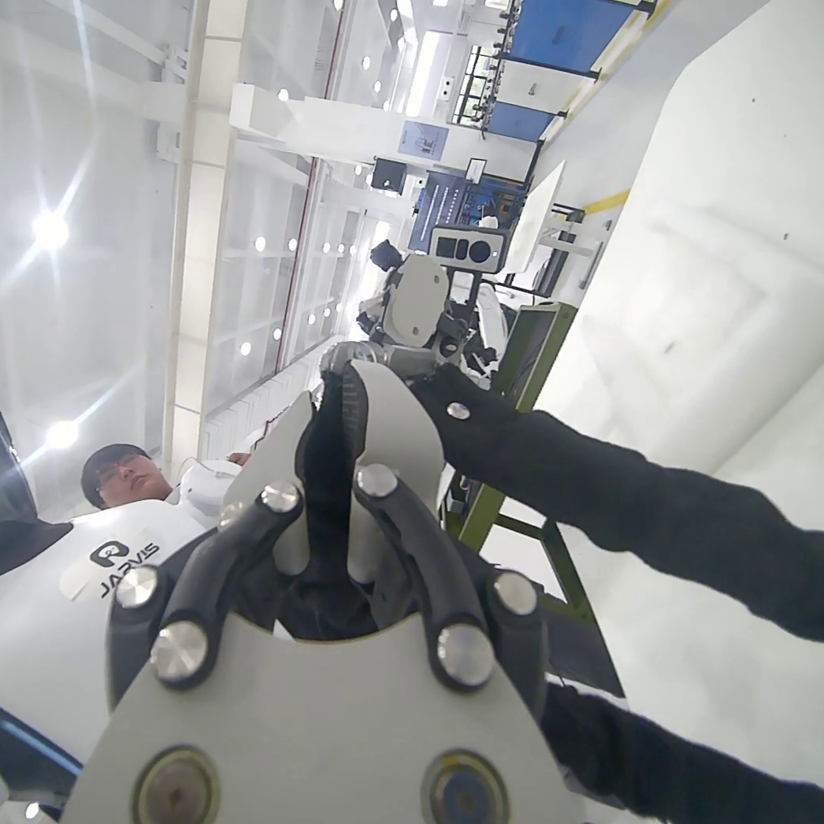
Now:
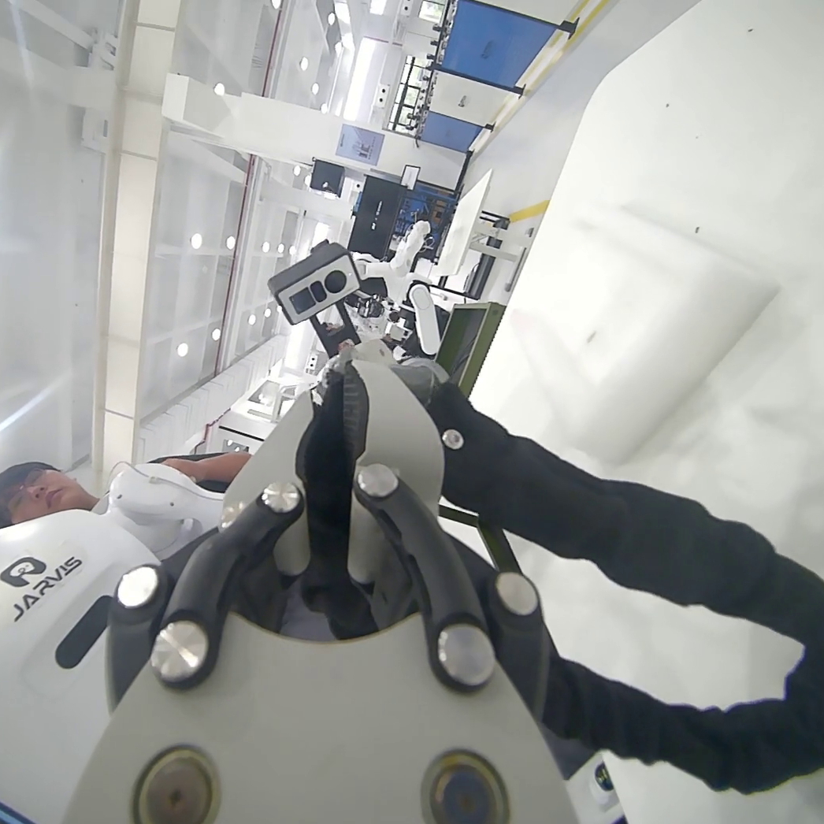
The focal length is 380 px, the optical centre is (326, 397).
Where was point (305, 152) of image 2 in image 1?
[366, 151]
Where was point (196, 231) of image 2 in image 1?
[260, 234]
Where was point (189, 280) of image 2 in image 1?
[252, 281]
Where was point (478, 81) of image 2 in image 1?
[549, 67]
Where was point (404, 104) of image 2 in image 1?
[469, 95]
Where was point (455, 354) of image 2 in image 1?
[521, 357]
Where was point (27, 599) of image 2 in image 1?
[113, 578]
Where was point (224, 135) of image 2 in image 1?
[287, 139]
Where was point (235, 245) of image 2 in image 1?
[297, 247]
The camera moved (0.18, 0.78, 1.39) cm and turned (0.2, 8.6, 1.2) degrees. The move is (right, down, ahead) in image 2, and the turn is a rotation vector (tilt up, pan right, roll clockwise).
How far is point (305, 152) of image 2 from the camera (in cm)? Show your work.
Same point in image 1: (366, 151)
Lens distortion: small
Corrected for the turn = (366, 151) rotated by (-0.2, -8.6, -1.2) degrees = (304, 154)
Shift in y = 154 - 152 = 2 px, too small to triangulate
Depth by eye: about 411.1 cm
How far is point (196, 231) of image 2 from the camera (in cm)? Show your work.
Same point in image 1: (260, 234)
Lens distortion: small
Corrected for the turn = (260, 234) rotated by (-0.2, -8.6, -1.2) degrees = (196, 231)
Shift in x = 196 - 196 = 0 px, too small to triangulate
Depth by eye: about 464.9 cm
